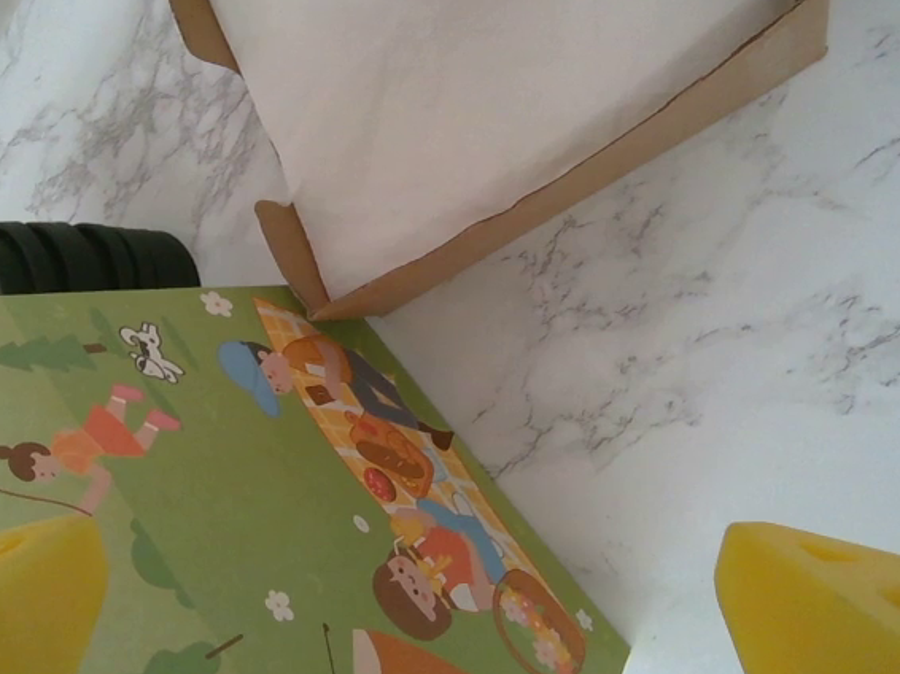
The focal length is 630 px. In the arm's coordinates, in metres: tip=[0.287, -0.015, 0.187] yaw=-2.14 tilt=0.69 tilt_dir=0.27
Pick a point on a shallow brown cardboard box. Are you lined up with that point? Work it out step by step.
Shallow brown cardboard box: at (646, 131)
Spot straight below the gripper: (649, 407)
Gap right in the image: about 0.008 m
Gap up in the image: about 0.094 m
Image right, in the arm's axes = (cos(yaw), sin(yaw)) = (cos(-2.14), sin(-2.14)) = (-0.539, -0.842)
Image up, in the arm's axes = (-sin(yaw), cos(yaw)) = (0.842, -0.539)
Move = gap right * image right + gap up * image up = 0.008 * (-0.539, -0.842) + 0.094 * (0.842, -0.539) = (0.075, -0.057) m
New position = tip + move = (0.287, -0.015) + (0.075, -0.057) = (0.362, -0.072) m
Length of the move = sqrt(0.075^2 + (-0.057)^2) = 0.094 m
Lined up (within 0.02 m)? 0.094 >= 0.02, so no
